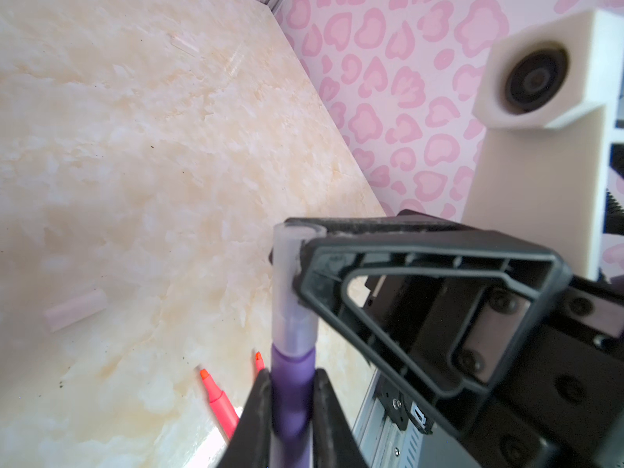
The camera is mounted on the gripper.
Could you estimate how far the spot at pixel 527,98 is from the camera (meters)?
0.106
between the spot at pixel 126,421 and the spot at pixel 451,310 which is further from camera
spot at pixel 126,421
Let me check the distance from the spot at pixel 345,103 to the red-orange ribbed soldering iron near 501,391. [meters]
Not visible.
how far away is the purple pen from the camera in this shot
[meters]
0.081
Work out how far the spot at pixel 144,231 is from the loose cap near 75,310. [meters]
0.082
